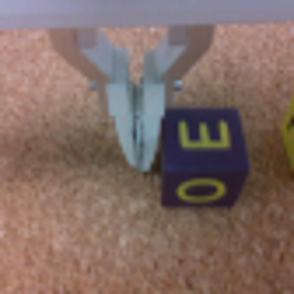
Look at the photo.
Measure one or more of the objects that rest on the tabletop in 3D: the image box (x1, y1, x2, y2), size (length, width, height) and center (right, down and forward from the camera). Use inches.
purple letter cube: [161, 108, 248, 206], [1.4, 1.3, 1.4], [1.0, 0.3, 6.8] in

